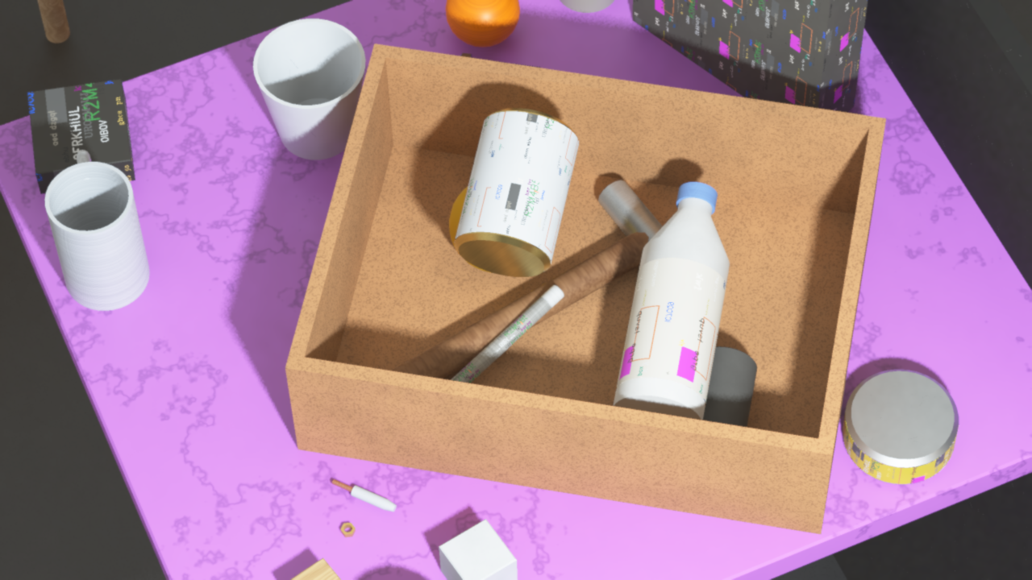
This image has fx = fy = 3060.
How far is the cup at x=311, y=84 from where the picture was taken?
Around 2.48m.
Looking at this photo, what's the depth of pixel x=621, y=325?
Around 2.37m.
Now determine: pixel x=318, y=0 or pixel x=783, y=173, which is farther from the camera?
Pixel x=318, y=0.
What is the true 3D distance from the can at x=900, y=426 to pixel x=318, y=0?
Around 1.47m.
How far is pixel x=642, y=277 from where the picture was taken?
Around 2.29m.
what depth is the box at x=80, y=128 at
Around 2.45m.
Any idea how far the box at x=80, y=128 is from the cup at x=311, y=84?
Around 0.19m.
